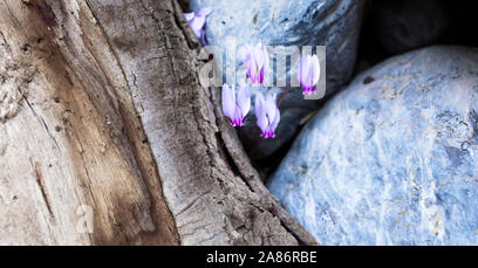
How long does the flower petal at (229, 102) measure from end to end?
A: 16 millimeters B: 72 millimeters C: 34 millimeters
A
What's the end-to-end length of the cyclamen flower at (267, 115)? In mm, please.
22 millimeters
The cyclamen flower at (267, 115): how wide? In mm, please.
11 millimeters
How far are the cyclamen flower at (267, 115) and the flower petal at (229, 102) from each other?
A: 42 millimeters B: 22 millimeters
B
